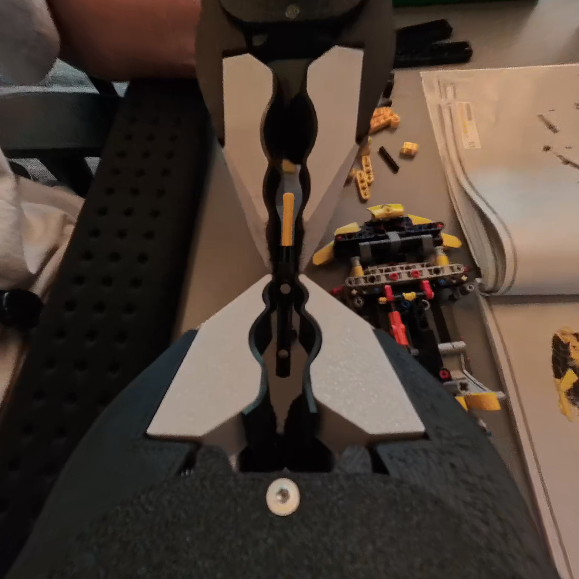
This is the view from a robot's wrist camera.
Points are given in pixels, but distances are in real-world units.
1. I'm wondering how far the point at 484,354 is from the point at 208,303.
Around 21.8 cm, point to point.
2. How far apart, point to point, are the point at 157,42 and the point at 252,92?
Best guess: 21.8 cm.
3. Let me know how far beyond the point at 484,354 the point at 443,0 sits along the viewing direction.
By about 16.4 cm.
4. How far does the camera sit from the point at 157,42?
It's 27.0 cm away.
